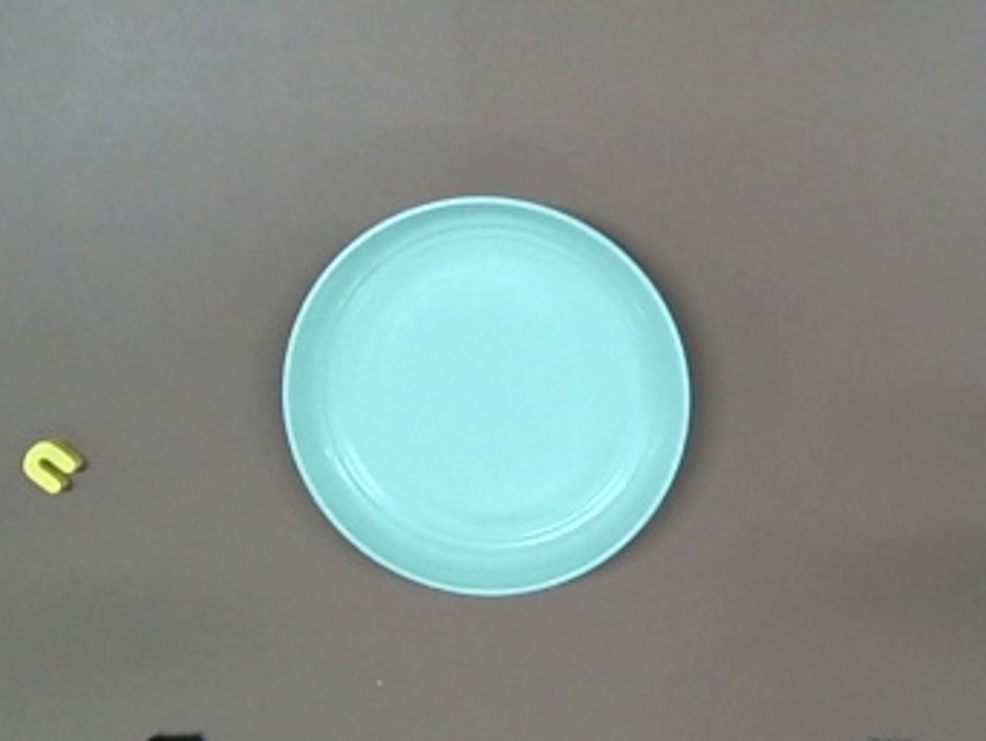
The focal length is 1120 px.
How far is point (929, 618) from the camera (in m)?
0.584
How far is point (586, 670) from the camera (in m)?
0.595
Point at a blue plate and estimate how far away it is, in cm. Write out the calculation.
Location: (482, 379)
Edge pixels: (283, 395), (687, 395)
Apparent size = 687 - 283 = 404 px
Real size ≈ 19.8 cm
Depth = focal length × real size / apparent size = 1120 × 19.8 / 404 = 54.9 cm
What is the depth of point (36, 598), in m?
0.597
